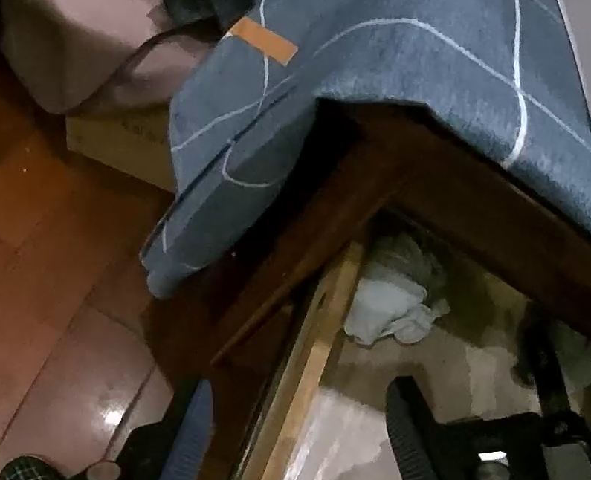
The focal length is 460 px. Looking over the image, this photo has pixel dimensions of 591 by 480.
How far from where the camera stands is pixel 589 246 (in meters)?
0.136

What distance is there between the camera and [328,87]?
0.115 metres

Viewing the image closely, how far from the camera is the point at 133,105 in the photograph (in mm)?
441

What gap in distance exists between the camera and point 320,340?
0.782 ft

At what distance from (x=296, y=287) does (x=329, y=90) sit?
0.203m

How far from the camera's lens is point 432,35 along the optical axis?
0.123 metres

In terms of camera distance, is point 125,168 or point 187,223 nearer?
point 187,223

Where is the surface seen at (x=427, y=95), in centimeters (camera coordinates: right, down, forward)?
(3.3, -3.6, 10.7)

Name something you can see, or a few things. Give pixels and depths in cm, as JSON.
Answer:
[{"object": "open drawer", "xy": [298, 345], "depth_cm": 25.3}, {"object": "blue checked cloth", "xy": [380, 47], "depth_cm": 11.8}]

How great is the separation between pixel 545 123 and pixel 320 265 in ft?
0.575

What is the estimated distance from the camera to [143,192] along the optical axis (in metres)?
0.586

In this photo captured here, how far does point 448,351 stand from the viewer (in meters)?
0.345

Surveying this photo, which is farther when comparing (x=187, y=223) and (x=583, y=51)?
(x=187, y=223)

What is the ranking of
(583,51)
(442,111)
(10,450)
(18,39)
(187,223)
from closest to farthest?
(442,111) < (583,51) < (187,223) < (10,450) < (18,39)

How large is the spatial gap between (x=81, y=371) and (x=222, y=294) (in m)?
0.200

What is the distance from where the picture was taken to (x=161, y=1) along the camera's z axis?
40.2cm

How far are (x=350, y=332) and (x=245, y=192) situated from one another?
129 millimetres

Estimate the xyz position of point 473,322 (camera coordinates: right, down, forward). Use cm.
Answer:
(15.1, 6.9, 36.5)
